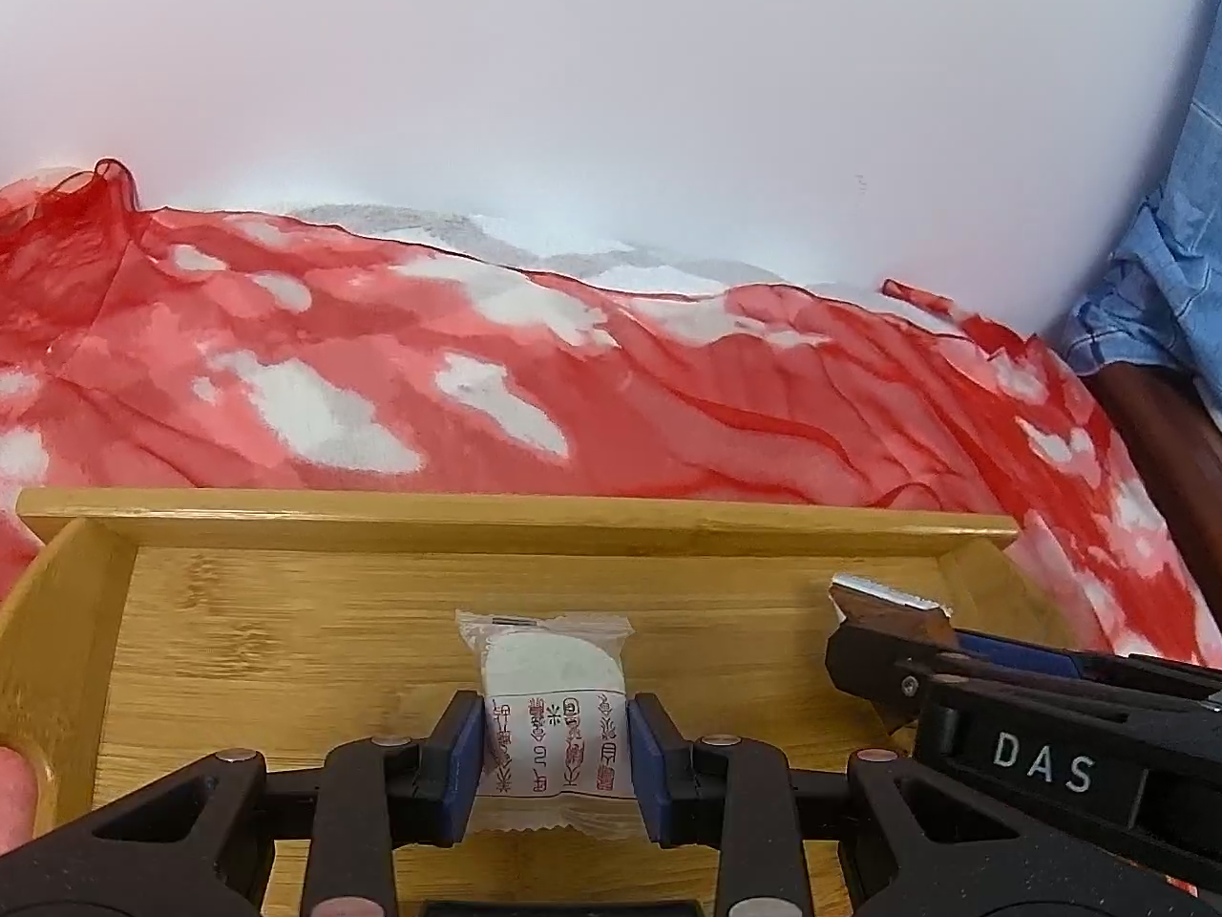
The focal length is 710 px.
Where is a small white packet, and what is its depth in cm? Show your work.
Position in the image: (552, 677)
Opposite edges: (544, 620), (555, 826)
Apparent span = sqrt((555 - 544)^2 + (826 - 620)^2) = 206 px
True span ≈ 4.7 cm
Depth = focal length * true span / apparent span = 710 * 4.7 / 206 = 16.2 cm
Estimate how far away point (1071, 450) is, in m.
0.395
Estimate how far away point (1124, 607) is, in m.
0.289
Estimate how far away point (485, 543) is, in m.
0.218
